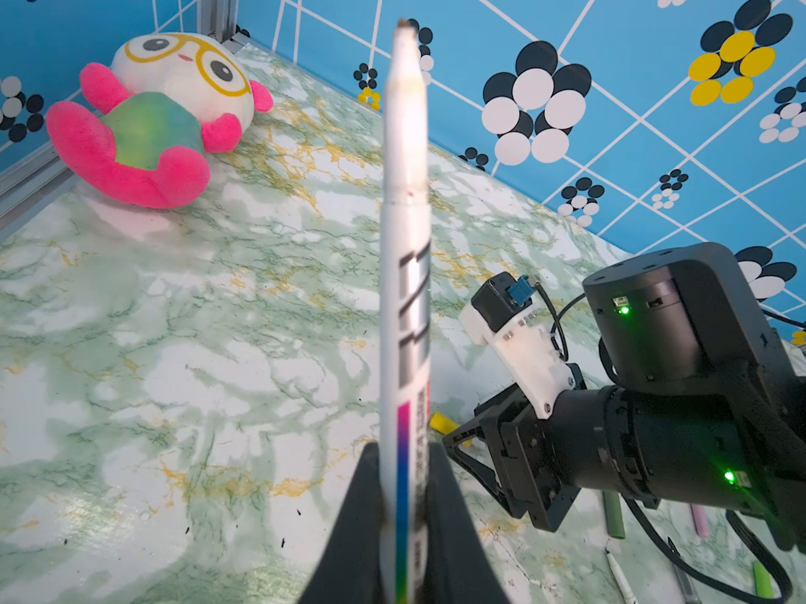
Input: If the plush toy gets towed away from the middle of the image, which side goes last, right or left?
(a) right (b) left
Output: (a) right
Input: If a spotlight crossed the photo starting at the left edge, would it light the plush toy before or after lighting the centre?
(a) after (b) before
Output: (b) before
